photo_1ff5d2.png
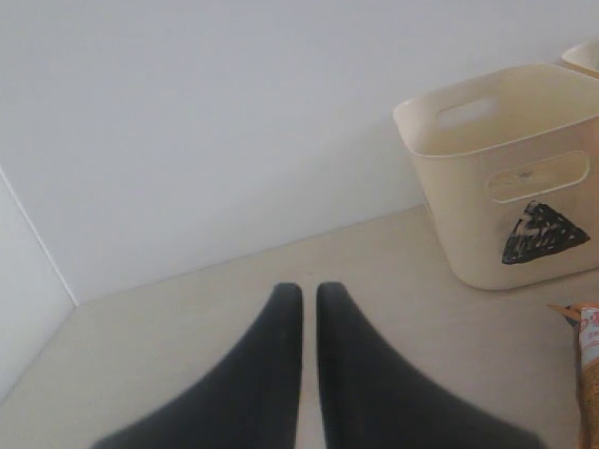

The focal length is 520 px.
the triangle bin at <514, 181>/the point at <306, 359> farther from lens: the triangle bin at <514, 181>
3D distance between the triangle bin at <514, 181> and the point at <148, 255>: 504 mm
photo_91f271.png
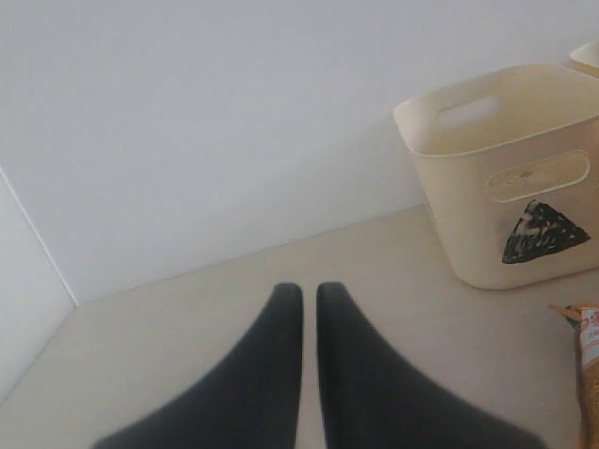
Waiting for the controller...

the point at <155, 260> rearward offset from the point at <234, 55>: 138 mm
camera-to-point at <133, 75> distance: 630 mm
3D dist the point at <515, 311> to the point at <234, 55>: 417 mm
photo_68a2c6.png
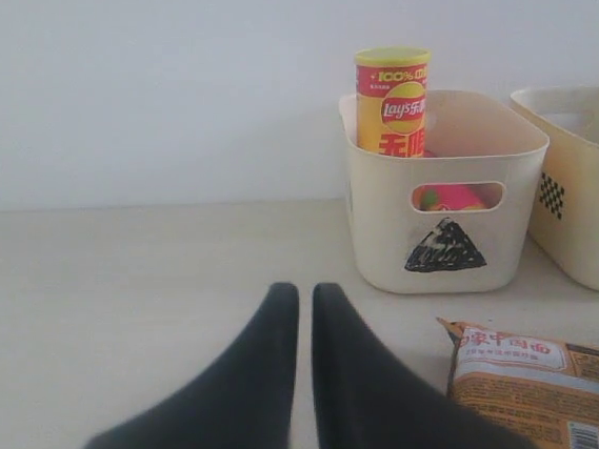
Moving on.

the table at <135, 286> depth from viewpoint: 537 mm
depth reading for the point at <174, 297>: 515 mm
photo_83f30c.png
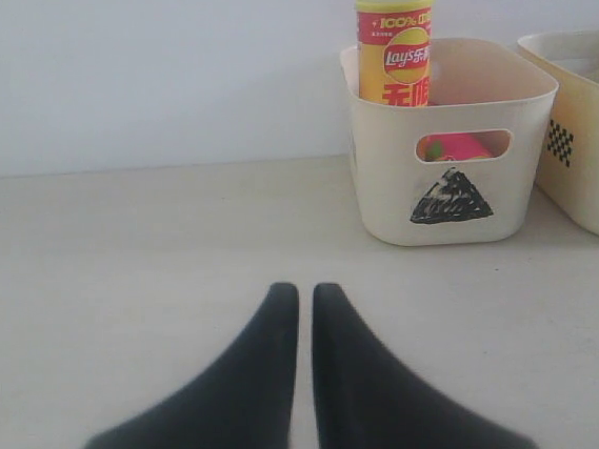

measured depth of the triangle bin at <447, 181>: 443 mm
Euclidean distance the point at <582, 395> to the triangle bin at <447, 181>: 189 mm
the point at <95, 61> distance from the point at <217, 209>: 237 mm
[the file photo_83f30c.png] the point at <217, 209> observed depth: 587 mm
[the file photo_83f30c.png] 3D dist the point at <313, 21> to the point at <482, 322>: 392 mm
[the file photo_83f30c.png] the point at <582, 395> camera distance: 334 mm
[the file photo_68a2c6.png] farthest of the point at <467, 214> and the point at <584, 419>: the point at <467, 214>
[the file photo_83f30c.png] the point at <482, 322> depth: 398 mm
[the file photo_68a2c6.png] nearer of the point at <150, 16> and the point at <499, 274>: the point at <499, 274>
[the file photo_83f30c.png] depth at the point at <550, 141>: 527 mm
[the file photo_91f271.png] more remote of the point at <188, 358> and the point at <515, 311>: the point at <188, 358>
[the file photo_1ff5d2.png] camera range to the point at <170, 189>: 698 mm
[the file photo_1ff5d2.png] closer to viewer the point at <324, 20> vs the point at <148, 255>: the point at <324, 20>
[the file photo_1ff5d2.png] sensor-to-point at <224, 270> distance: 709 mm
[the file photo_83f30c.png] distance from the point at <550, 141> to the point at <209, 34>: 399 mm
